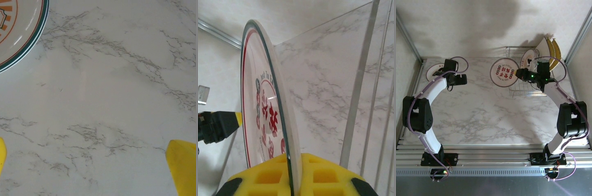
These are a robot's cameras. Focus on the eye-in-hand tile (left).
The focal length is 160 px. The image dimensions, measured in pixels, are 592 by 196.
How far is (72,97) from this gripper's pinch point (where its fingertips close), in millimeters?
120

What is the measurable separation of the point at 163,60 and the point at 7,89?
8.41 inches

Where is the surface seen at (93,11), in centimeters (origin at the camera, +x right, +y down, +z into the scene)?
(-0.5, -12.0, 22.0)

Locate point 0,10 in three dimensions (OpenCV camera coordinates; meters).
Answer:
(-0.125, -0.112, 0.193)

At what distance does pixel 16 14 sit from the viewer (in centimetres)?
19.4

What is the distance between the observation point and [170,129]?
0.22 m

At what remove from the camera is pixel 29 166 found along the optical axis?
0.20m

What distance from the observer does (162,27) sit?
0.23 m

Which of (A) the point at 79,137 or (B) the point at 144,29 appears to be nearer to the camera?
(A) the point at 79,137

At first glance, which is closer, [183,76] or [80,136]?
[80,136]

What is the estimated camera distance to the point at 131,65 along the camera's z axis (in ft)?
0.72

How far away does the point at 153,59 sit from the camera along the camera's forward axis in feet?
0.74

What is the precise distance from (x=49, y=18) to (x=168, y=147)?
0.21 meters

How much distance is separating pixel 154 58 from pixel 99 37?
0.262 ft

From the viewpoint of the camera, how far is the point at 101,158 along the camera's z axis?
0.680 feet

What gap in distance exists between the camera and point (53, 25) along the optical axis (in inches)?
8.35

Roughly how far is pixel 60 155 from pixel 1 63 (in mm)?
133

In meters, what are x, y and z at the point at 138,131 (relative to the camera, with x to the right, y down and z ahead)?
(0.053, 0.044, 0.216)

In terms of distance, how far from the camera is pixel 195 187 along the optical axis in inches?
2.97

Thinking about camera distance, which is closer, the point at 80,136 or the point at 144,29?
the point at 80,136

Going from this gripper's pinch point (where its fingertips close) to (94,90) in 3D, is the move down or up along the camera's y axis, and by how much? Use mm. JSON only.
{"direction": "up", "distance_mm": 39}

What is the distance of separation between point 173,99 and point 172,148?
5.80 inches

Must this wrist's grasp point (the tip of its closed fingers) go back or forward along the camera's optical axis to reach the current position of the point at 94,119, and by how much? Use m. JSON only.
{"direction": "forward", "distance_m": 0.115}

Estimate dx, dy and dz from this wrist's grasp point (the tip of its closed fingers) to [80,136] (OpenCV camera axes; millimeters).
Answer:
(-16, 21, 111)

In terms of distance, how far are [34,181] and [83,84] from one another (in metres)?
0.14
